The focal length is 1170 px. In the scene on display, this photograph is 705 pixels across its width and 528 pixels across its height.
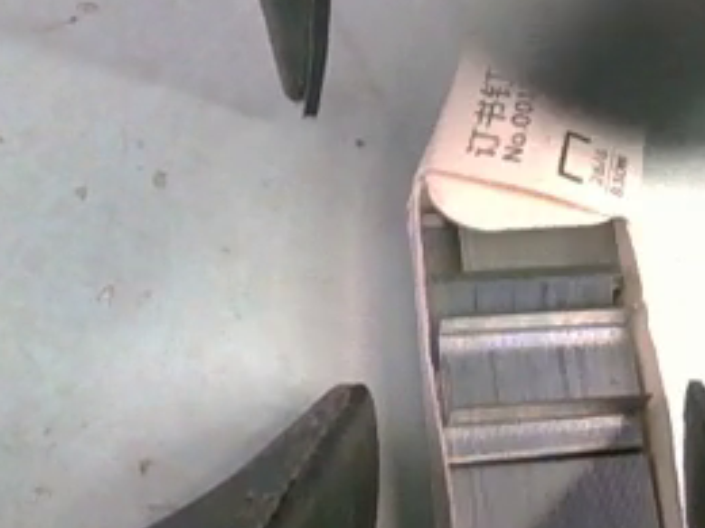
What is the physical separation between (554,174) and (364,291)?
32 millimetres

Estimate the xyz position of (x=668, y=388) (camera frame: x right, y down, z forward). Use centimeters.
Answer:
(4.5, 1.8, 16.0)

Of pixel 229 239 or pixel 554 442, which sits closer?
pixel 554 442

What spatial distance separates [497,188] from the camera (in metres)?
0.152

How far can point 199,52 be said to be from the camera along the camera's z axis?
0.185 meters

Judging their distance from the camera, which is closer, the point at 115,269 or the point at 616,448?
the point at 616,448

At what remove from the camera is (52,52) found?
184 mm

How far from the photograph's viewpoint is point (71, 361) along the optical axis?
160 millimetres

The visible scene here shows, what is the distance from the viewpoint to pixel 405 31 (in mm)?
189

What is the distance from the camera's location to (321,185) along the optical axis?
17.4 cm

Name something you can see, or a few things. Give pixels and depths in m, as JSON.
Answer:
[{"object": "staples", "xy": [546, 391], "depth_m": 0.147}]

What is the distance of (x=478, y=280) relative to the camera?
6.04 inches

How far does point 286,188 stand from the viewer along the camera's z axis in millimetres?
174

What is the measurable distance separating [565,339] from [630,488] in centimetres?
2.1

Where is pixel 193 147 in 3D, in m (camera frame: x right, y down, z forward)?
(-0.022, -0.017, 0.177)

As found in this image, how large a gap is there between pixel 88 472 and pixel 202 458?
1.4 centimetres
